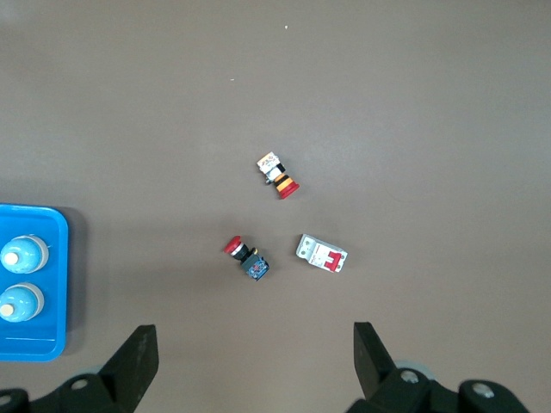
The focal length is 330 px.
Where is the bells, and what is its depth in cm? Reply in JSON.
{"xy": [22, 255], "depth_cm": 53.1}
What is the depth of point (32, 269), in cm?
54.6
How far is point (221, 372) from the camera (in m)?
0.607
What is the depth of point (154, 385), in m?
0.603
